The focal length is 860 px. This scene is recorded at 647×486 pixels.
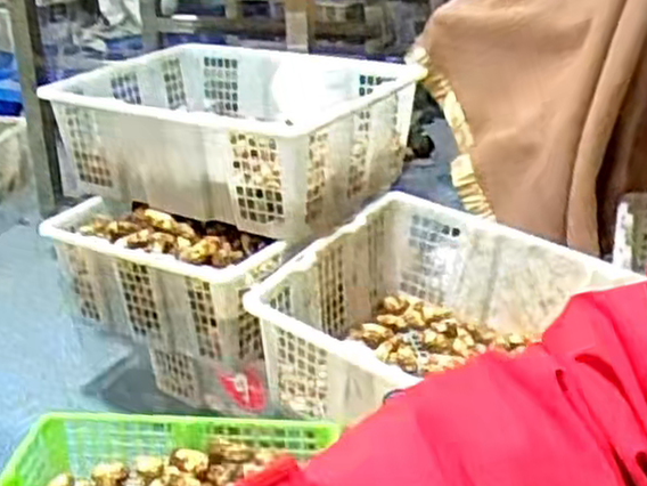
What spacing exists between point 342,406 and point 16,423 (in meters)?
0.61

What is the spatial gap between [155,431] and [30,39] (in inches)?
32.81

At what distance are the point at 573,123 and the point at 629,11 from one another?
168mm

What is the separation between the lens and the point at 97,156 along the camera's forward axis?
1.23 meters

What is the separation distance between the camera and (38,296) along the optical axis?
1.66 meters

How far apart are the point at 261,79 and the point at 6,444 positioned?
0.70 meters

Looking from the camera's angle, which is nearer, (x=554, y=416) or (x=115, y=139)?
(x=554, y=416)

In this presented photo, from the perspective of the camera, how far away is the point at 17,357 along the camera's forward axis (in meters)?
1.45

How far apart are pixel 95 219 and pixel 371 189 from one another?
39.9 centimetres

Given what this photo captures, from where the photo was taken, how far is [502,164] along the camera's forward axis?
126.6cm

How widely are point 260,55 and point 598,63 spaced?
514mm

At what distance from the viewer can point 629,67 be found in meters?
1.21

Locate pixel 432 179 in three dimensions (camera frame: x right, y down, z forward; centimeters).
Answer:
(26.9, -15.6, 212.7)

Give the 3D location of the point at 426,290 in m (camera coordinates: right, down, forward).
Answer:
(0.143, 0.066, 1.194)

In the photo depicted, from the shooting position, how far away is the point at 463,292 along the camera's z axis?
115.4cm

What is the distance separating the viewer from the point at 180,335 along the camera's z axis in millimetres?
1129

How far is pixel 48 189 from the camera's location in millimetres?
1657

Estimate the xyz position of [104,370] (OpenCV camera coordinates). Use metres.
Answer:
(-0.360, 0.208, 1.395)

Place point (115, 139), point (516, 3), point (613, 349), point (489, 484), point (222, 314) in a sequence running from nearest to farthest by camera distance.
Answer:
point (489, 484) → point (613, 349) → point (222, 314) → point (115, 139) → point (516, 3)

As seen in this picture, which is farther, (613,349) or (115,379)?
(115,379)

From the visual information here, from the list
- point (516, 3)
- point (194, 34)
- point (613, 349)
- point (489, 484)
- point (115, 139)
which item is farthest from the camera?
point (194, 34)

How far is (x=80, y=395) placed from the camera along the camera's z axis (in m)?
1.37

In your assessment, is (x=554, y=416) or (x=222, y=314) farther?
(x=222, y=314)
